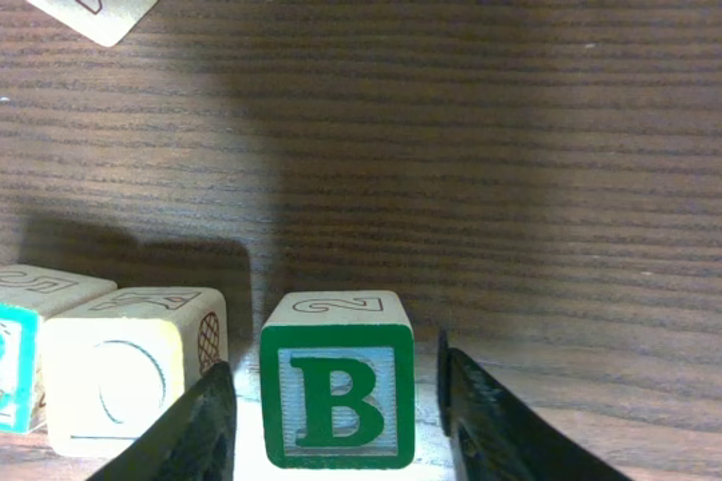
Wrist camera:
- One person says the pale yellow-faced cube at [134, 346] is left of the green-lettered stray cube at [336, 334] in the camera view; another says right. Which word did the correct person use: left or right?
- Left.
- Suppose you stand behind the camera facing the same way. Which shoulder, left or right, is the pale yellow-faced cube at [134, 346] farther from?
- Right.
